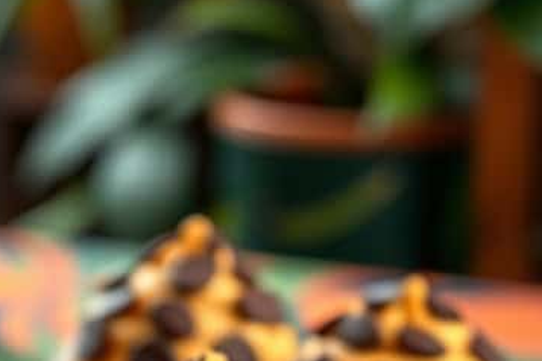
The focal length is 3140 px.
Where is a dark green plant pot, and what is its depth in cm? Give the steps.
Location: (340, 185)
Endpoints: (213, 156), (465, 210)
Span in the image = sqrt((465 - 213)^2 + (210 - 156)^2) = 258 px
True span: about 13.8 cm
Depth = focal length * true span / span in the image = 3140 * 13.8 / 258 = 168.0 cm
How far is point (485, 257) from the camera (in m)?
1.677
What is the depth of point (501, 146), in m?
1.657
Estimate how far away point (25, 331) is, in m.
1.116
